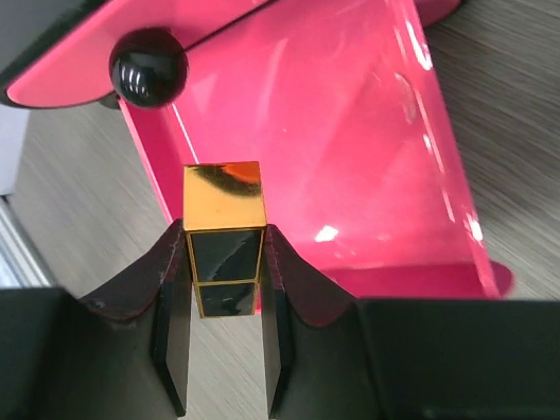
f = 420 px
Question: Width of the black-and-gold case at column 224, row 225 please.
Answer: About 2.3 centimeters.

Question: Which has the larger depth value, the drawer knob at column 149, row 71 or the black-and-gold case at column 224, row 225?
Answer: The more distant is the drawer knob.

